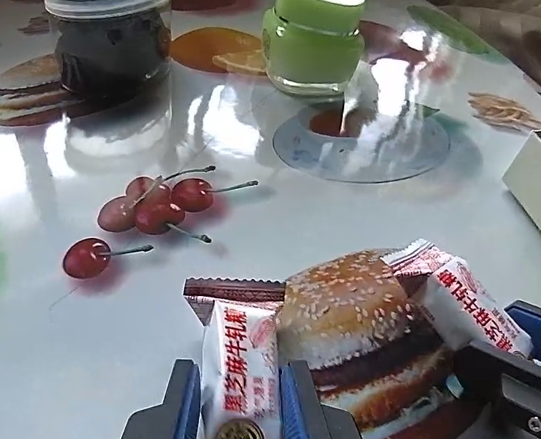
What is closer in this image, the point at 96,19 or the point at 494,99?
the point at 96,19

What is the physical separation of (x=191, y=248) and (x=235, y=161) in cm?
5.3

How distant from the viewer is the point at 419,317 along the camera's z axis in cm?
16.0

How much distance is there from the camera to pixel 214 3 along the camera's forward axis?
320 millimetres

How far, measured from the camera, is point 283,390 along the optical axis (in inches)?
4.60

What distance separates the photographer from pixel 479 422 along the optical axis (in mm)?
135

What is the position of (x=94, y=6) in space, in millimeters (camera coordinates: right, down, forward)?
(-82, -106, 184)

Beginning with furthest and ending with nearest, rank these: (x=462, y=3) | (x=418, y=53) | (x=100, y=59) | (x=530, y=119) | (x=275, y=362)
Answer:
(x=462, y=3) → (x=418, y=53) → (x=530, y=119) → (x=100, y=59) → (x=275, y=362)

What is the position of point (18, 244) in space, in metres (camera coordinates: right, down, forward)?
(-0.099, 0.008, 0.153)

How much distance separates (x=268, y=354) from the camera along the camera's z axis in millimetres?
126

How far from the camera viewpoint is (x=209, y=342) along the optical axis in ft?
0.41

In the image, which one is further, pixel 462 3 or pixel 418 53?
pixel 462 3

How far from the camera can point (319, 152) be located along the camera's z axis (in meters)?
0.21

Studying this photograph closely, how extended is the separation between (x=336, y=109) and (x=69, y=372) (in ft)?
0.63

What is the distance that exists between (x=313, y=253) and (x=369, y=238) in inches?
1.08

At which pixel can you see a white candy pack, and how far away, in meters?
(243, 391), 0.115 meters

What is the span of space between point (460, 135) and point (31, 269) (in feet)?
0.79

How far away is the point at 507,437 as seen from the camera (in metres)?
0.13
